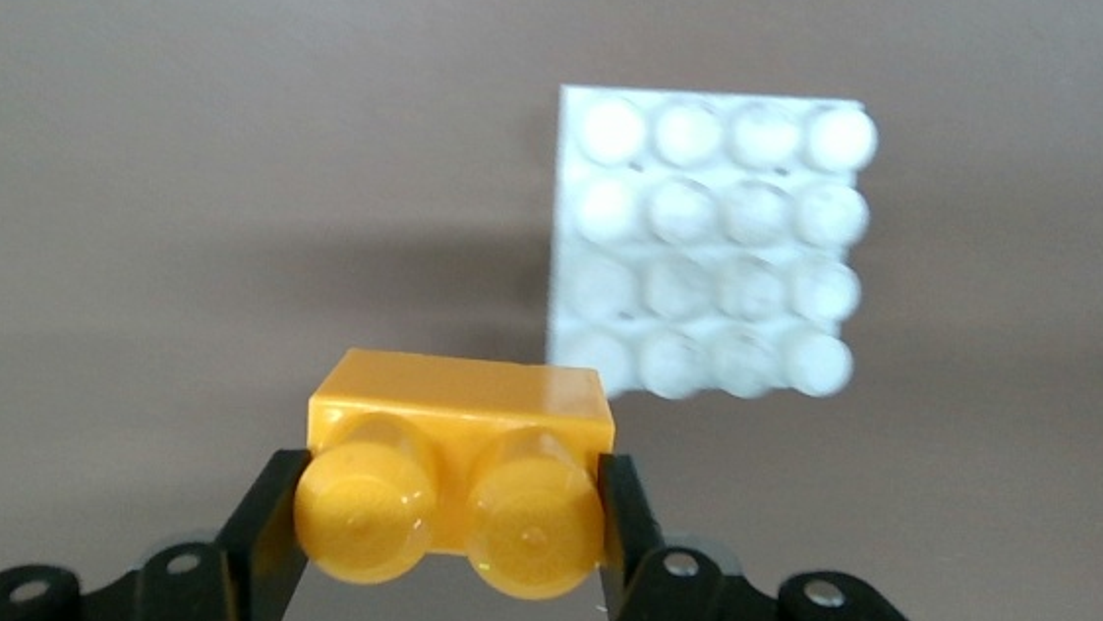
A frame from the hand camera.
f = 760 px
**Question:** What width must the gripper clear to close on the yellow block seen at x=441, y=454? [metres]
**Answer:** about 0.052 metres

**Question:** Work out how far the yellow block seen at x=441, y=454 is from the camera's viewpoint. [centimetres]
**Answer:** about 14.9 centimetres

